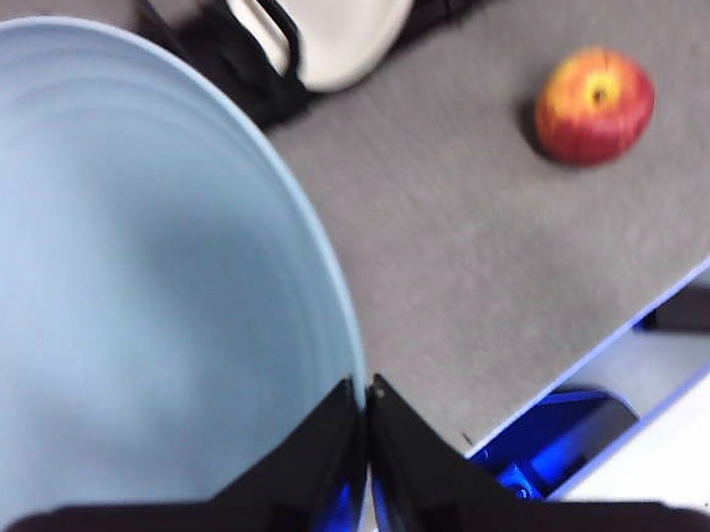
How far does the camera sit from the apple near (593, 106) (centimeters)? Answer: 35.7 cm
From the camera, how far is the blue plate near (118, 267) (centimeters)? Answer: 18.7 cm
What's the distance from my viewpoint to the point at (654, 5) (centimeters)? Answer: 46.3 cm
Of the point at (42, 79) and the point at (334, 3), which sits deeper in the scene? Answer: The point at (334, 3)
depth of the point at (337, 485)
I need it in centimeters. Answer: 9.5 cm
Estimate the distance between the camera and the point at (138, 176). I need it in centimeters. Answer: 17.4 cm
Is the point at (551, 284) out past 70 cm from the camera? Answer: Nope
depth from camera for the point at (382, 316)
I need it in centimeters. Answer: 38.0 cm
